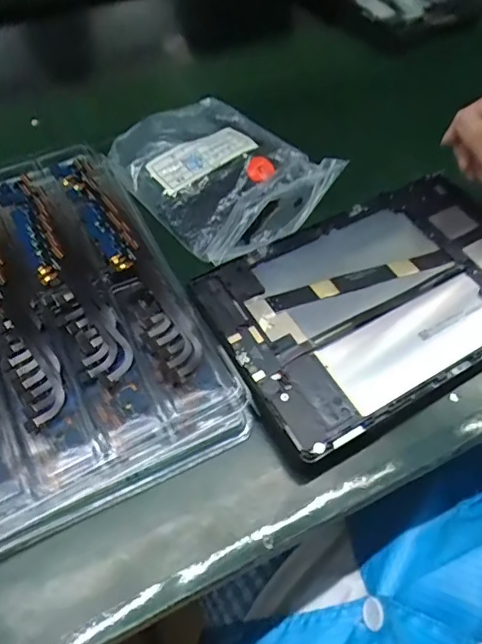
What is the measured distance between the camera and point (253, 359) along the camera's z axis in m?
0.308

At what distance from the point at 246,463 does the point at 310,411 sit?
5.3 centimetres

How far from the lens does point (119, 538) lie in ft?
0.917

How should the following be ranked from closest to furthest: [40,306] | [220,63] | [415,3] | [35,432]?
[35,432]
[40,306]
[415,3]
[220,63]

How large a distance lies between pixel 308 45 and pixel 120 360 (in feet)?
2.333

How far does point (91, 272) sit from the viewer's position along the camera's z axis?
342mm

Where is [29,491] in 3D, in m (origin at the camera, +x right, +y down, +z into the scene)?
(-0.118, 0.094, 0.273)

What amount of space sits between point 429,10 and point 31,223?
42.0cm

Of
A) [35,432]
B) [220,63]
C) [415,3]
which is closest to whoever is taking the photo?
[35,432]

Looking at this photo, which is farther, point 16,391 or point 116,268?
point 116,268

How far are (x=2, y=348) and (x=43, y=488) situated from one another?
9.0 cm

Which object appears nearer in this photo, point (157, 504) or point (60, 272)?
point (157, 504)

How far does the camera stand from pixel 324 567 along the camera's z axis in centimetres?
39.4

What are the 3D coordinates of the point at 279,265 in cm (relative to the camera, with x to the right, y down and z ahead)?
(3.2, -4.6, 40.2)

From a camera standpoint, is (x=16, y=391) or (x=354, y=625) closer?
(x=16, y=391)

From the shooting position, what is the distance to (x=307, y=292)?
1.122ft

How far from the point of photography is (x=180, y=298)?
33.4 cm

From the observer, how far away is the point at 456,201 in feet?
1.287

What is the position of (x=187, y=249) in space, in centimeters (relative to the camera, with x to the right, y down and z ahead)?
(-4.2, -5.7, 38.4)

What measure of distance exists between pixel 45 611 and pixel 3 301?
7.32 inches

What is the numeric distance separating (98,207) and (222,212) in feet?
0.316

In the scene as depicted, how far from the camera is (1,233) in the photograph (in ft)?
1.155

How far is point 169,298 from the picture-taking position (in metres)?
0.335
